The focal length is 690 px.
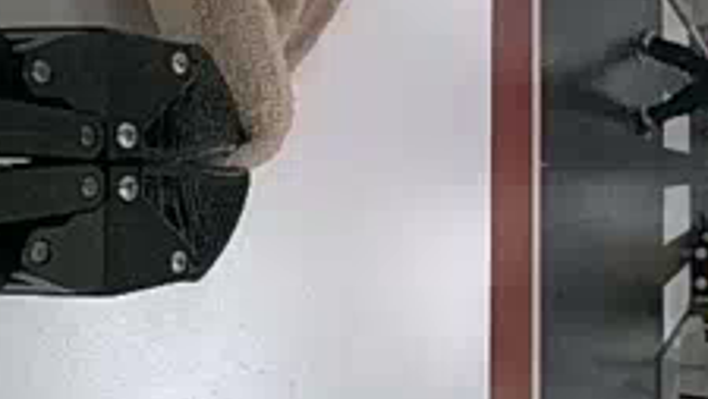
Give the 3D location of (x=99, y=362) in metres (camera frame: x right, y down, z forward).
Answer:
(-0.093, 0.061, 0.280)

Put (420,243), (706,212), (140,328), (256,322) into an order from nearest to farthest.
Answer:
(140,328), (256,322), (420,243), (706,212)

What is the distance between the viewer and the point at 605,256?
4229 millimetres

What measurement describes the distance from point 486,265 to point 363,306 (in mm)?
179

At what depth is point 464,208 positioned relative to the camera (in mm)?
536

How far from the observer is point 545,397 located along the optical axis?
10.677ft

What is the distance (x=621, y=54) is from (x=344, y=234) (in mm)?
4660

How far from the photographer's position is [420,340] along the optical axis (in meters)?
0.480

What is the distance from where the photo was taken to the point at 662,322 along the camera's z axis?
594.9 centimetres

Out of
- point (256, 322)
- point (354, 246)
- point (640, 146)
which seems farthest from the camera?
point (640, 146)

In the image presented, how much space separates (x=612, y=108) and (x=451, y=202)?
13.703 ft

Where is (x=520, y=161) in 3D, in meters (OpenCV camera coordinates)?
(0.733, -0.164, 2.924)

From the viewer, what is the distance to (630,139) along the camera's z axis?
481.9cm

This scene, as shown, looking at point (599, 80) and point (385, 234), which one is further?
point (599, 80)

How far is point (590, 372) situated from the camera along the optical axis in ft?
12.796

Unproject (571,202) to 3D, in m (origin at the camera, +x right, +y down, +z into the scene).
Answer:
(1.182, 0.021, 3.595)

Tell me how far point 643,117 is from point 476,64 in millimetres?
5182

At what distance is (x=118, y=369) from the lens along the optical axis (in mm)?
287

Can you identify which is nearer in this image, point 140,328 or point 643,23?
point 140,328

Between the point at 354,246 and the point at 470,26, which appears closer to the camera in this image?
the point at 354,246

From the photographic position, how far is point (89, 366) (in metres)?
0.277

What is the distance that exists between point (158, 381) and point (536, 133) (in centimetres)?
295.1

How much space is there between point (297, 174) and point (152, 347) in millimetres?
116
